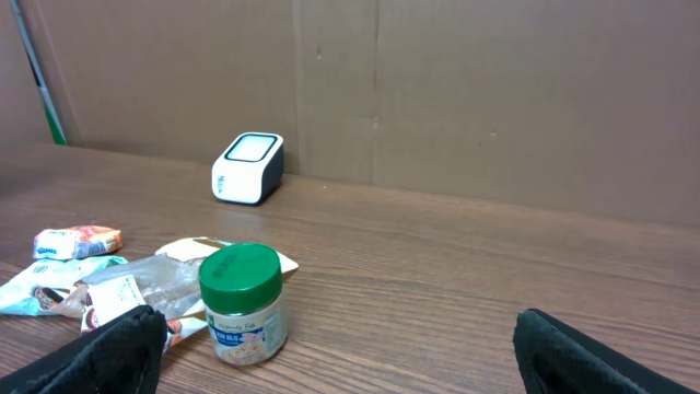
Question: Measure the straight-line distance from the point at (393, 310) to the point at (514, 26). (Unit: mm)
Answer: About 420 mm.

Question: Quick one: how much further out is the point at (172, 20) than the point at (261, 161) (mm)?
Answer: About 99 mm.

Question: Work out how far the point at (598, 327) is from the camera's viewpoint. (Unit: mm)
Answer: About 342 mm.

